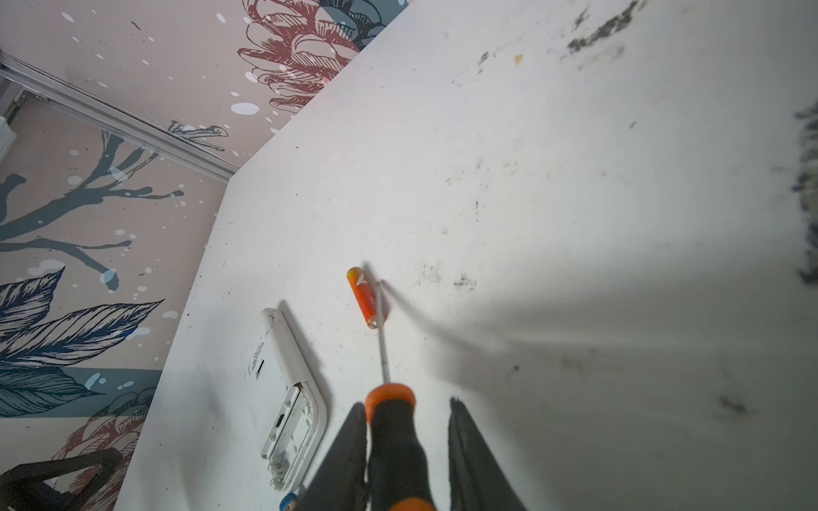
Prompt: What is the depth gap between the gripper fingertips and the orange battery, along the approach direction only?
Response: 2.9 in

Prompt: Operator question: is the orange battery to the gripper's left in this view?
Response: Yes

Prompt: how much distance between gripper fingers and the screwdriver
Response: 0.5 in

